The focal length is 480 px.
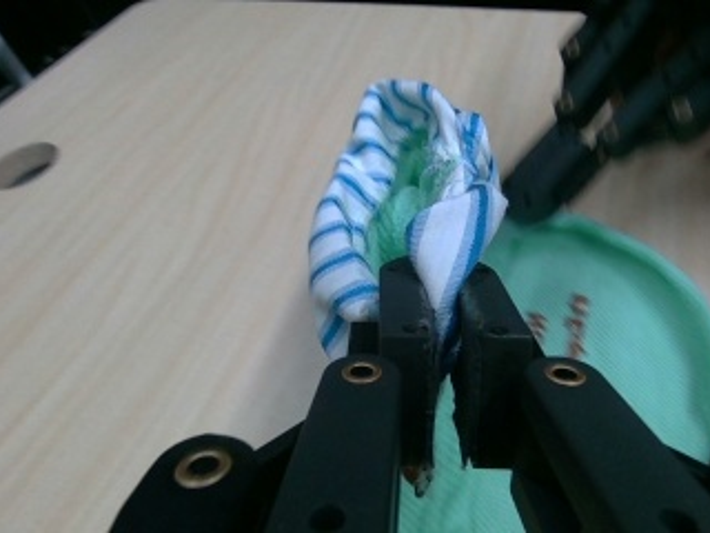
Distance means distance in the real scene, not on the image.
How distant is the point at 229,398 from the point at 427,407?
148 millimetres

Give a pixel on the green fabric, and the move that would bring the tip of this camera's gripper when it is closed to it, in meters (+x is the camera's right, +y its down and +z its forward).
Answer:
(631, 323), offset (0.100, 0.018, 0.086)

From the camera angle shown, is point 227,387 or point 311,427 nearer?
point 311,427

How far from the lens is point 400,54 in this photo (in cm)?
36.2

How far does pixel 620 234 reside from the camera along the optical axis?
0.736 feet

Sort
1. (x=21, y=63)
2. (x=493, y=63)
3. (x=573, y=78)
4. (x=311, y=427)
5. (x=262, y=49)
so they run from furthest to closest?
(x=21, y=63), (x=262, y=49), (x=493, y=63), (x=573, y=78), (x=311, y=427)

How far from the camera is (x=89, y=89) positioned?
0.401m

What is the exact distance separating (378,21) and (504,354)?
15.37 inches

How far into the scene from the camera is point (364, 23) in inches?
15.79

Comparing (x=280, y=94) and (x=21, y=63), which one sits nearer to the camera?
(x=280, y=94)

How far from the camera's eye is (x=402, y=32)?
15.10 inches

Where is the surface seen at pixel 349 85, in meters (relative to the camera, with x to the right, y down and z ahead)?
(-0.003, -0.131, 0.347)

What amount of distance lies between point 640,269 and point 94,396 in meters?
0.254

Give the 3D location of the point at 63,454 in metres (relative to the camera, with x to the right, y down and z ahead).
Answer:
(-0.120, 0.078, 0.207)

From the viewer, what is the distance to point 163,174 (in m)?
0.316

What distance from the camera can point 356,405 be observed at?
0.066m

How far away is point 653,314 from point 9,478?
277 mm

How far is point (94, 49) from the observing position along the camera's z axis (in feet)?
1.460
